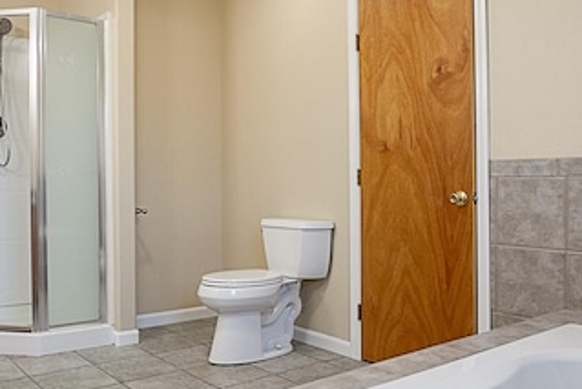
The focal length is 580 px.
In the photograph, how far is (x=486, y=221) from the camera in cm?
246

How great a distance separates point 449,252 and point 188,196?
190 centimetres

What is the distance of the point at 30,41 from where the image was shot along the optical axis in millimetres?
3171

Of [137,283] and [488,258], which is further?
[137,283]

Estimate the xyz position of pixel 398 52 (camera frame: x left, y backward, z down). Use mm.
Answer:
(-510, -2797, -688)

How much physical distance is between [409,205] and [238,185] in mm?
1435

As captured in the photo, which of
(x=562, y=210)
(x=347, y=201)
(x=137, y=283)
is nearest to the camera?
(x=562, y=210)

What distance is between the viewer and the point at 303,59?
3.34m

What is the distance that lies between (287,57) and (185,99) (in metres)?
0.82

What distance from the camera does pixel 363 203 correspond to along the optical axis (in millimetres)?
3006

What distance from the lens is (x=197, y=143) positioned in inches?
154

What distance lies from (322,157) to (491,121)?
104 centimetres

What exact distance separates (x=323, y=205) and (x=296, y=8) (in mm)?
1172

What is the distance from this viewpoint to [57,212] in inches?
127

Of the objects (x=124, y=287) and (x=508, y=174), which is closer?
(x=508, y=174)

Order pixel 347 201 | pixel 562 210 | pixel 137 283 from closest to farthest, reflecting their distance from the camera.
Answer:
pixel 562 210 → pixel 347 201 → pixel 137 283

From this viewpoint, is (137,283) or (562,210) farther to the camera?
(137,283)

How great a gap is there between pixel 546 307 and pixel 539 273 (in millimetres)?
132

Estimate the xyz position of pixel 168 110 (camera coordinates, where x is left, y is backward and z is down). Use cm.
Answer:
(82, -377, -56)

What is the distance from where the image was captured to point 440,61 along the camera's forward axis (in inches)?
103

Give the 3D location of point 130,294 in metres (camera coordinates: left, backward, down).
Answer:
(0.93, -3.30, 0.57)

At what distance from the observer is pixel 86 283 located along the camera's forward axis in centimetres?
331

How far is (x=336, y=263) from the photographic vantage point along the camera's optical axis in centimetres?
319
